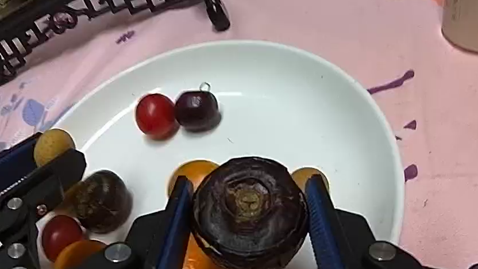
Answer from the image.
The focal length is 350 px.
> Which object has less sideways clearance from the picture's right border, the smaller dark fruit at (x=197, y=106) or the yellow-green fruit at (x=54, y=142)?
The smaller dark fruit.
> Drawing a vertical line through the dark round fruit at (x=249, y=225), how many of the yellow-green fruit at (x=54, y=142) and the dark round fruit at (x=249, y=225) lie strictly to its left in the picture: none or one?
One.
